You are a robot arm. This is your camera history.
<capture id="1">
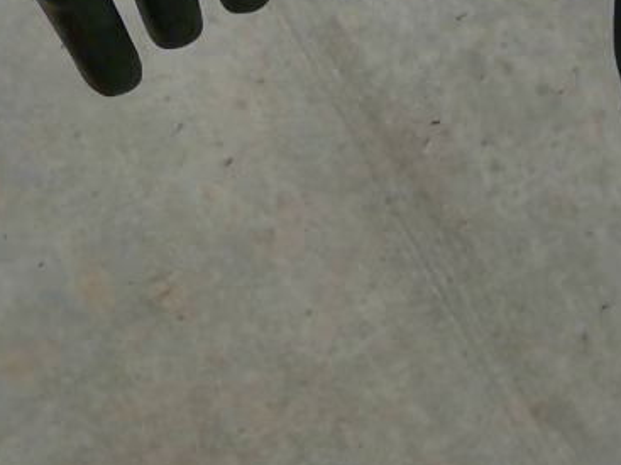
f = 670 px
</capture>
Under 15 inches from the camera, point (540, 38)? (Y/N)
N
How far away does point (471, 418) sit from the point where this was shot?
About 25.8 inches from the camera.
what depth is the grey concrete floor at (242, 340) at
I'd estimate 25.7 inches.
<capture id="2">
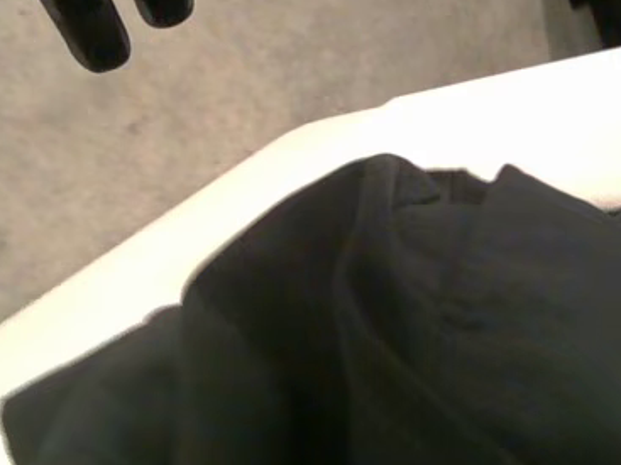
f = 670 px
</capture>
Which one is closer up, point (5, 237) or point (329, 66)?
Point (5, 237) sits closer.
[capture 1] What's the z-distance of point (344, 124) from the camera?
Maybe 27.0 inches.
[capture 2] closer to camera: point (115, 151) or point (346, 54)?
Point (115, 151) is closer to the camera.
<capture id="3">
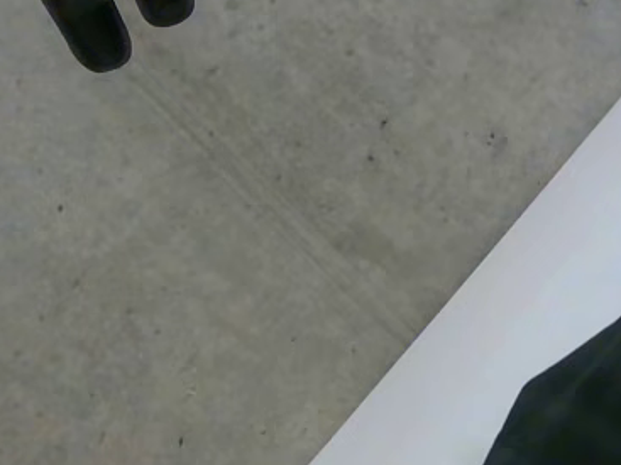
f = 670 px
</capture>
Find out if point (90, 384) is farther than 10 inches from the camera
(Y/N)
Y
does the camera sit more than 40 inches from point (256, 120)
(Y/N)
N
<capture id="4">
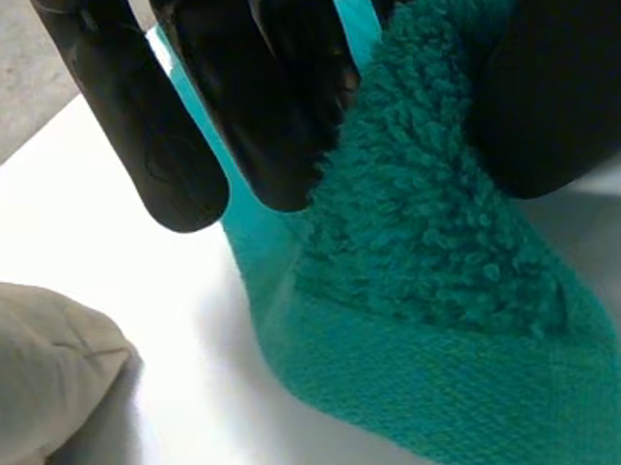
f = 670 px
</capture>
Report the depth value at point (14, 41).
Close to 21.9 inches.
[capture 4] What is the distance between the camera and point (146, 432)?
Looks like 6.0 inches.
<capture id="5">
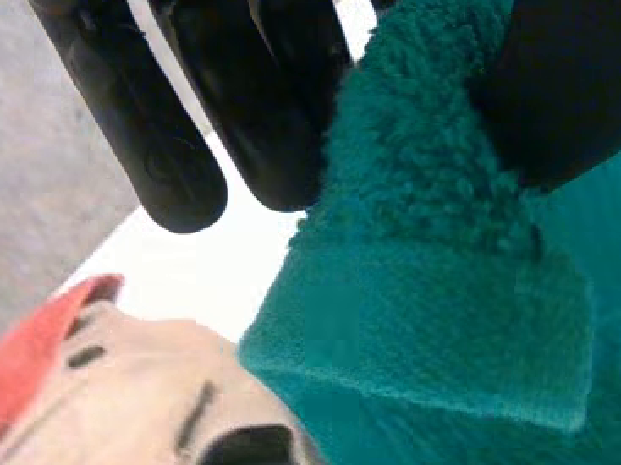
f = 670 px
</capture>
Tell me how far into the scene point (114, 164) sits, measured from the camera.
Approximately 25.5 inches.
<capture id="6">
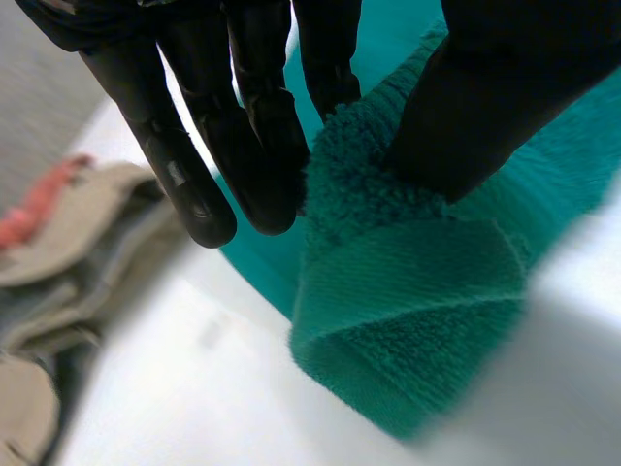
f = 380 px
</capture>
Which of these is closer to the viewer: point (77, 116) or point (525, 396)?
Should be point (525, 396).
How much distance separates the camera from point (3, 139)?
The depth is 23.7 inches.
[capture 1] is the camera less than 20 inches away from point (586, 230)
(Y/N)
N
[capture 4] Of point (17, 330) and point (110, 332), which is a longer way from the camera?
Point (110, 332) is further away.
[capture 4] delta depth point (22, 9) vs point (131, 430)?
Estimated 15.7 inches.
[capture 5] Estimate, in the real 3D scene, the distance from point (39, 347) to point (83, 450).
That's roughly 8.1 inches.
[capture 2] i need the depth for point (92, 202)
Around 29.4 inches.
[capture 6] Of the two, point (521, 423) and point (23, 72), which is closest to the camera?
Point (521, 423).
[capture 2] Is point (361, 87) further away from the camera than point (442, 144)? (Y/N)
Y
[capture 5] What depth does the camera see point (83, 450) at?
It's 9.7 inches away.
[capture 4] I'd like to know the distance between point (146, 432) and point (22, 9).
About 19.8 inches apart.
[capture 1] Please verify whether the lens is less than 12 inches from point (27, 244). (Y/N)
N
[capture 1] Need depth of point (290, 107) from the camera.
Somewhere near 27.0 inches.
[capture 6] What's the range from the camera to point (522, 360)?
7.4 inches from the camera.
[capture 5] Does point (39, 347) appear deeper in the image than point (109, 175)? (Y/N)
N
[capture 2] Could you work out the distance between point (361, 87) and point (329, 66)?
It's about 3.0 inches.
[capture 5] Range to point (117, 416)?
Somewhere near 9.7 inches.
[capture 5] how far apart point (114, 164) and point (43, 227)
I'd say 3.4 inches.
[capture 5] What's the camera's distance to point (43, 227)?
25.1 inches from the camera.
